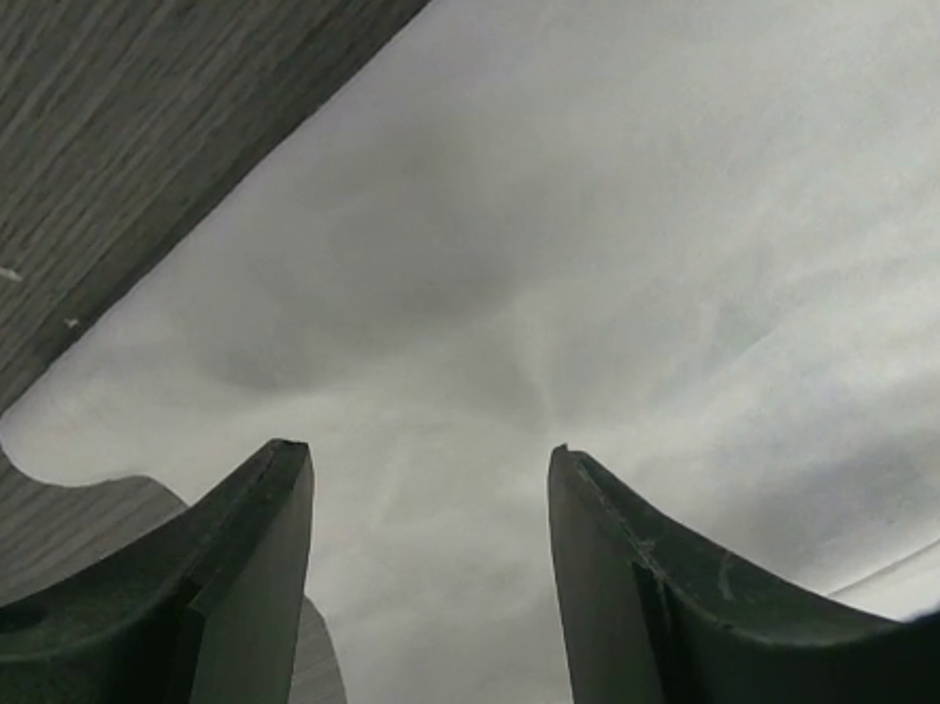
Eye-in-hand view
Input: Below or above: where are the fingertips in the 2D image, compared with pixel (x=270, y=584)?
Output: Above.
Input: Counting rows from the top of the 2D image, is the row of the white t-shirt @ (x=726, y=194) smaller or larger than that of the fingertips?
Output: Smaller.
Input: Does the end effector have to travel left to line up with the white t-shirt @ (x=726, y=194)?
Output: no
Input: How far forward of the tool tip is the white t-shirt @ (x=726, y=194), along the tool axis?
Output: Roughly 2.3 cm.
